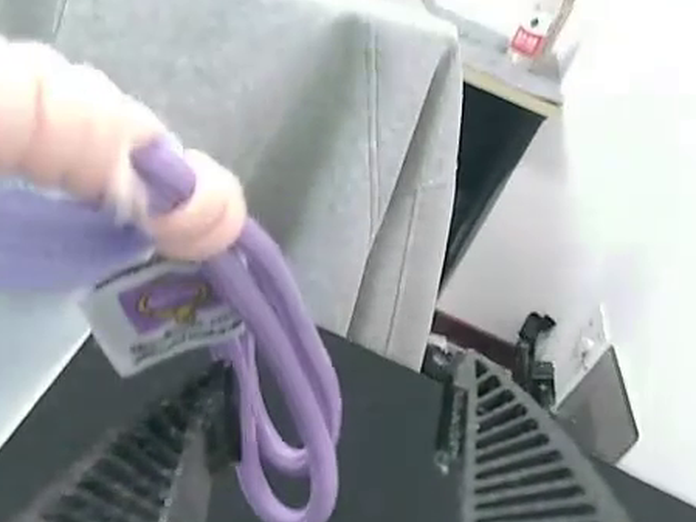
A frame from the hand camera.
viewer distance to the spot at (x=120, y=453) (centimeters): 10
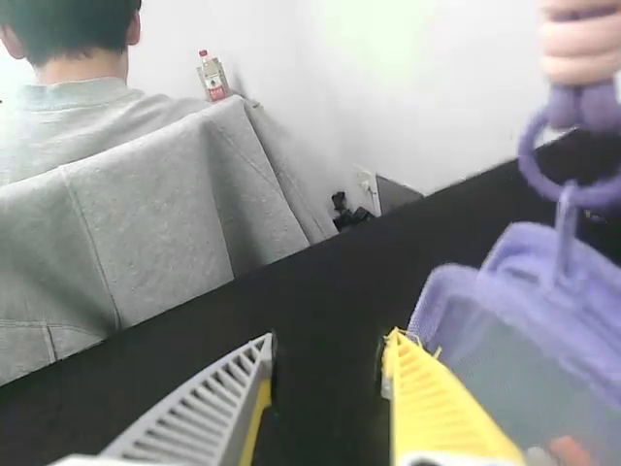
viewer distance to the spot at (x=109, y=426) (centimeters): 38
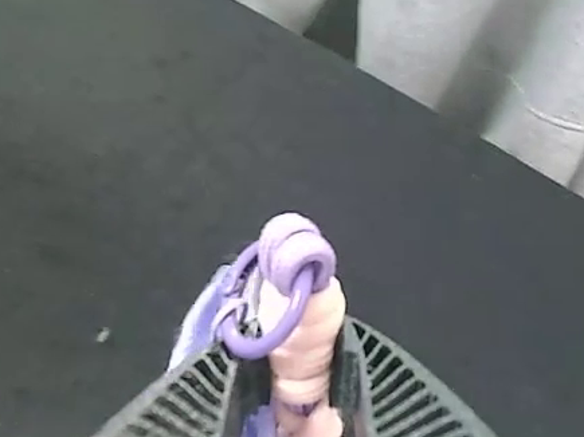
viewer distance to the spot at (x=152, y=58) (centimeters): 51
